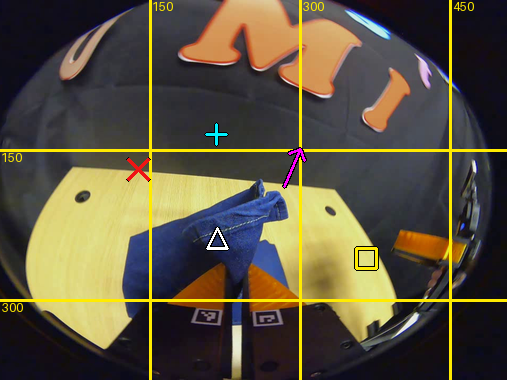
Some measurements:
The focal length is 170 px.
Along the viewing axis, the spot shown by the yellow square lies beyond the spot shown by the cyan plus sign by 76 mm.
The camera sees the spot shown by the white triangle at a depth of 128 mm.
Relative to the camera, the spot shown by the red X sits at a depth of 484 mm.
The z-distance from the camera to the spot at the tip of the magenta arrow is 517 mm.
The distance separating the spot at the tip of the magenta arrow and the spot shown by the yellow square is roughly 536 mm.
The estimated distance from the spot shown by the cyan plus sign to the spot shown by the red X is 315 mm.
